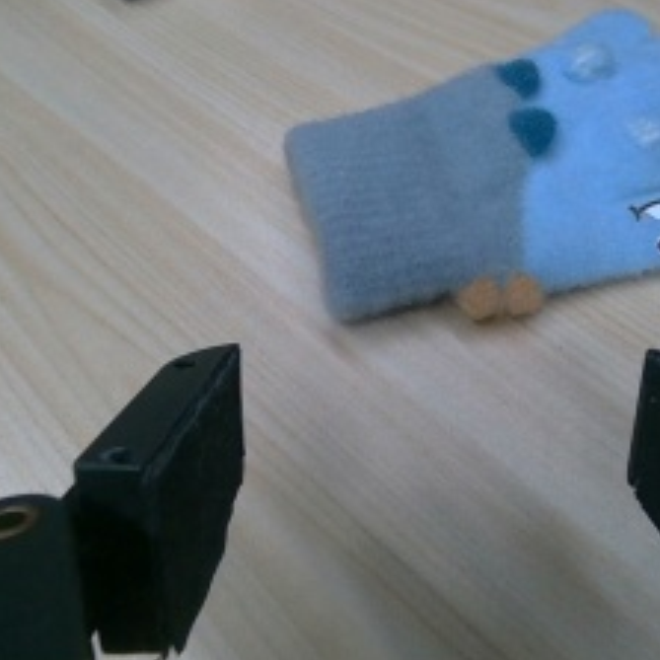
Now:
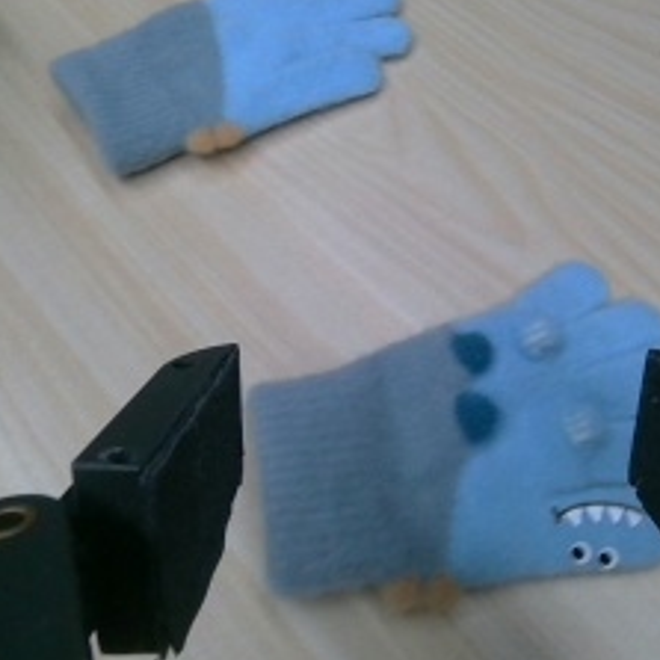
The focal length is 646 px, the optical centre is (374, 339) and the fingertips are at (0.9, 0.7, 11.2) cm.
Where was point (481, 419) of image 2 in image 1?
[539, 132]
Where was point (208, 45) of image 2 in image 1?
out of view
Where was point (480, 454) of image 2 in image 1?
[543, 166]
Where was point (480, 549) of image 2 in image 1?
[559, 246]
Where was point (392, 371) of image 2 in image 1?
[435, 107]
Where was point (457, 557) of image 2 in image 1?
[534, 255]
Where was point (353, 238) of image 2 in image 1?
[375, 20]
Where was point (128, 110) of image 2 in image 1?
out of view
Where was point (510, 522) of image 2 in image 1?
[587, 221]
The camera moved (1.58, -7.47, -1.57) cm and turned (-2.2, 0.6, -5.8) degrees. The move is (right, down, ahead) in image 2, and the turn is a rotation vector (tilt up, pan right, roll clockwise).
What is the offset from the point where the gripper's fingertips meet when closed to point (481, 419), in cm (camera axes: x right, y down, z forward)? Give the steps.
In image 1: (539, 132)
Lens distortion: small
Corrected for the turn = (539, 132) rotated by (2.2, -0.6, 5.8) degrees = (555, 123)
Shift in y = 123 − 419 = -296 px
Pixels from centre = 123 − 339 = -216 px
Depth = (focal length × move down − pixels from centre × move ahead) / shift = (646 × (-7.47) − (-216) × (-1.57)) / (-296) = (-4825.62 − 339.12) / (-296) = -5164.74 / (-296) = 17.4 cm
Right of the camera = (x − centre x) × depth / focal length = (481 − 374) × 17.4 / 646 = 2.9 cm
Down from the camera = (y − centre y) × depth / focal length = (419 − 339) × 17.4 / 646 = 2.2 cm
From the fingertips = (right, down, depth) − fingertips = (2.9, 2.2, 17.4) − (0.9, 0.7, 11.2) = (2.0, 1.5, 6.2) cm
Between the fingers? no
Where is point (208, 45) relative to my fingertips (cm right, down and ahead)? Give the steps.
In image 1: out of view, so can't triangulate
Depth ≈ 24.1 cm
Right of the camera = (x − centre x) × depth / focal length = (208 − 374) × 24.1 / 646 = -6.2 cm
Down from the camera = (y − centre y) × depth / focal length = (45 − 339) × 24.1 / 646 = -11.0 cm
From the fingertips = (right, down, depth) − fingertips = (-6.2, -11.0, 24.1) − (0.9, 0.7, 11.2) = (-7.1, -11.7, 12.9) cm
Between the fingers? no
